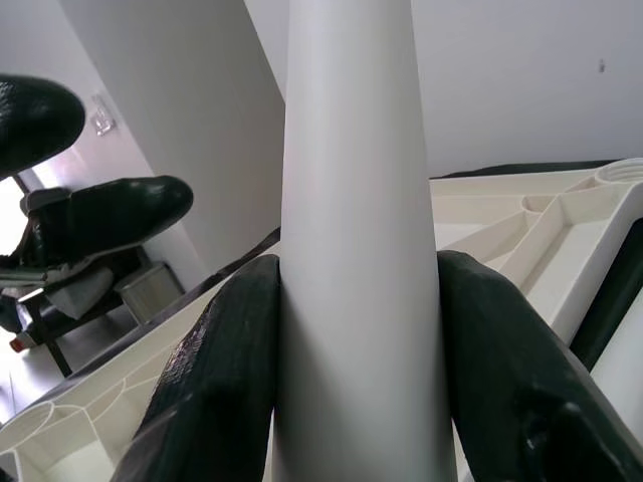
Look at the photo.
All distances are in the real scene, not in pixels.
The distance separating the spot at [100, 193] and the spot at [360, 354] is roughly 143 mm.
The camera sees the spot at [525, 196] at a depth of 376 mm.
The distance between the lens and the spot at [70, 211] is 166 mm.
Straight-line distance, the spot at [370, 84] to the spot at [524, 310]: 53 mm.
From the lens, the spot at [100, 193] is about 167 mm away.
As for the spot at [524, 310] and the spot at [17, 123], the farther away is the spot at [17, 123].
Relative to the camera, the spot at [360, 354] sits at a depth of 69 mm.
